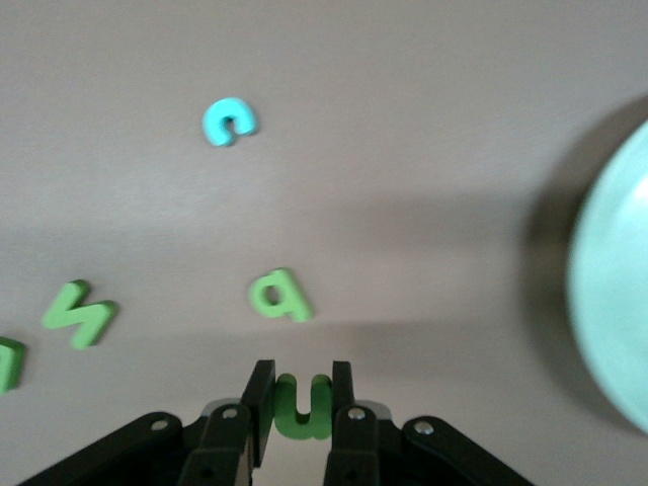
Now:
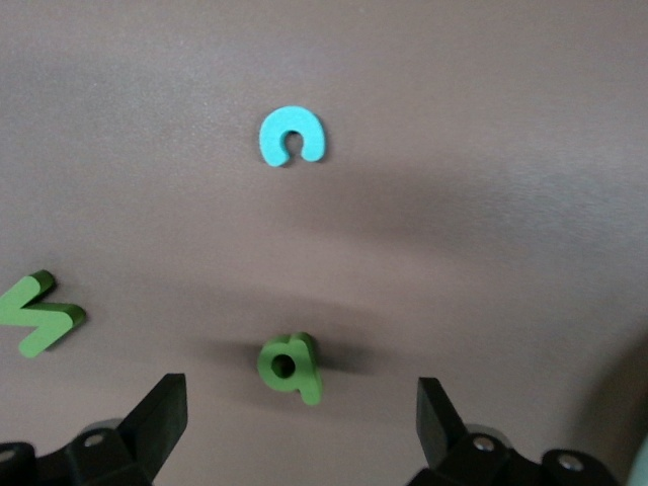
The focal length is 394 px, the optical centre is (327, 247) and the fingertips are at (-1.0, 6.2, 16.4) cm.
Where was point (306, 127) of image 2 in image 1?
[238, 111]
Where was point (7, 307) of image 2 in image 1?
[56, 313]
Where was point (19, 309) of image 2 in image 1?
[66, 311]
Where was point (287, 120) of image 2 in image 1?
[223, 110]
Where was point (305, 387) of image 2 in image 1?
[294, 307]
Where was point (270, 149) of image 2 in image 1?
[215, 132]
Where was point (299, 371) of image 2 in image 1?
[285, 295]
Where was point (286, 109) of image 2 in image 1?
[221, 102]
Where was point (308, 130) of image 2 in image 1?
[240, 113]
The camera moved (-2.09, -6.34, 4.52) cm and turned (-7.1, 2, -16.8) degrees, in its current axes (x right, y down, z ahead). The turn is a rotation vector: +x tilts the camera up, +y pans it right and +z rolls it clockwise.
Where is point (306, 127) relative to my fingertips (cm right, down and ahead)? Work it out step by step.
Same point in image 1: (238, 111)
Lens distortion: small
Corrected for the turn = (238, 111) rotated by (7.1, -2, 16.8) degrees = (272, 29)
Parallax in y = 29 - 127 = -98 px
Pixels from centre = 29 - 247 = -218 px
Depth = (focal length * move down - pixels from centre * move ahead) / parallax = (394 * (-6.34) - (-218) * 4.52) / (-98) = (-2497.96 - (-985.36)) / (-98) = -1512.6 / (-98) = 15.4 cm
Right of the camera = (x - centre x) * depth / focal length = (306 - 327) * 15.4 / 394 = -0.8 cm
Down from the camera = (y - centre y) * depth / focal length = (127 - 247) * 15.4 / 394 = -4.7 cm
Offset = (right, down, depth) - fingertips = (-0.8, -4.7, 15.4) - (-1.0, 6.2, 16.4) = (0.2, -10.9, -1.0) cm
Between the fingers? no
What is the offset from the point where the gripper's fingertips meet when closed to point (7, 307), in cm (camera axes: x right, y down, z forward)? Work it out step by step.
Same point in image 1: (56, 313)
Lens distortion: small
Corrected for the turn = (56, 313) rotated by (7.1, -2, 16.8) degrees = (35, 181)
Parallax in y = 181 - 307 = -126 px
Pixels from centre = 181 - 247 = -66 px
Depth = (focal length * move down - pixels from centre * move ahead) / parallax = (394 * (-6.34) - (-66) * 4.52) / (-126) = (-2497.96 - (-298.32)) / (-126) = -2199.64 / (-126) = 17.5 cm
Right of the camera ~ -14.4 cm
Down from the camera ~ 2.7 cm
Offset = (right, down, depth) - fingertips = (-14.4, 2.7, 17.5) - (-1.0, 6.2, 16.4) = (-13.4, -3.5, 1.1) cm
Between the fingers? no
